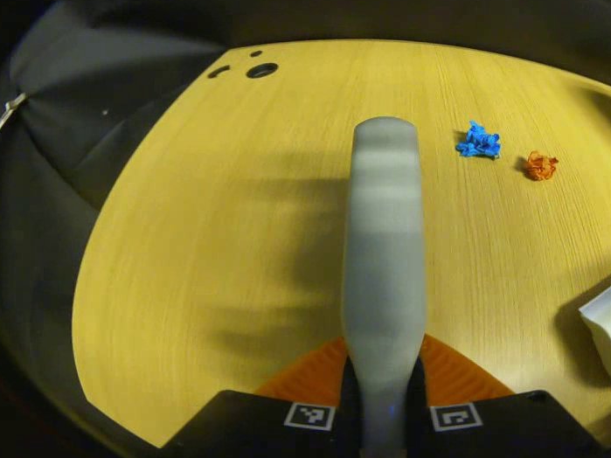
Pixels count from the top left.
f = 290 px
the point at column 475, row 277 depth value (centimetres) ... 19.3
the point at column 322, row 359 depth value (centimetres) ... 11.1
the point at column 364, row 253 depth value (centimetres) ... 10.7
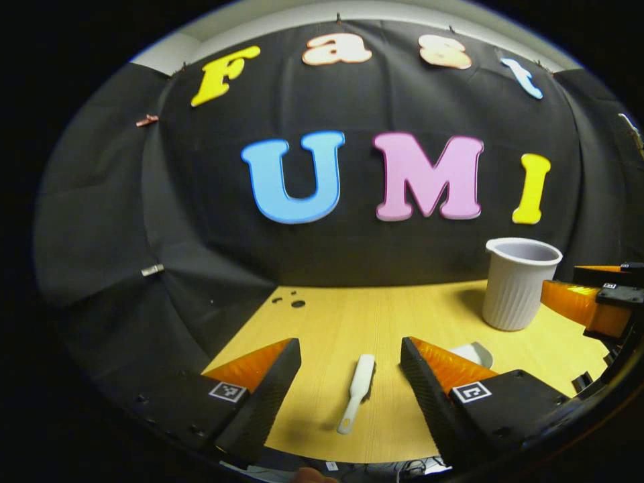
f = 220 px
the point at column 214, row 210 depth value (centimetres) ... 79.3
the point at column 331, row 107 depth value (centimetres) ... 56.4
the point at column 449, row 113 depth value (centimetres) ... 47.7
